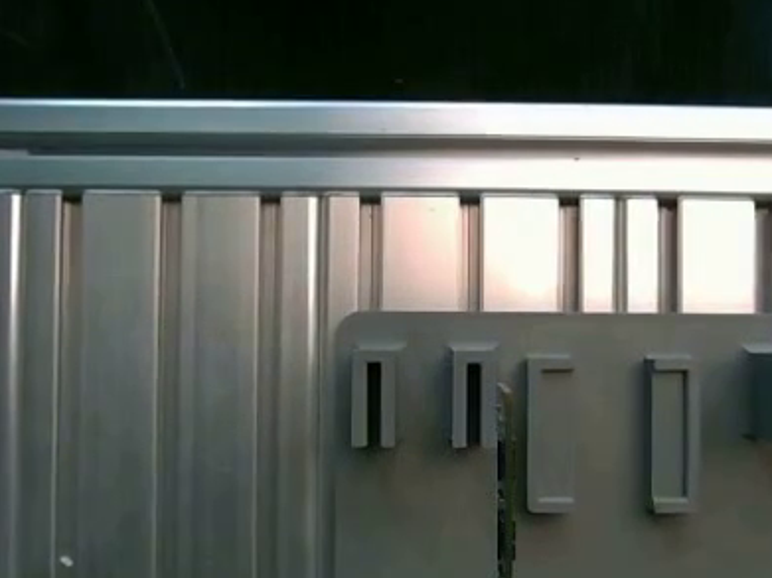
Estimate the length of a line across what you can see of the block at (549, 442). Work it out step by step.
Actual size ≈ 6.0 cm
Edge pixels: (549, 354), (549, 513)
Size in pixels = 513 − 354 = 159 px
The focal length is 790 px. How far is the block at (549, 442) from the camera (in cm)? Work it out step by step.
Distance = focal length × actual size / size in pixels = 790 × 6.0 / 159 = 29.8 cm
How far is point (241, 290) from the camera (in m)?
0.31
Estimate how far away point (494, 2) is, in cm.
112.9
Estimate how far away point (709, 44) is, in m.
1.13
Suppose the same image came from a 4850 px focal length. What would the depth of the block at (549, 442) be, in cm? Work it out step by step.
Distance = focal length × actual size / size in pixels = 4850 × 6.0 / 159 = 183.0 cm
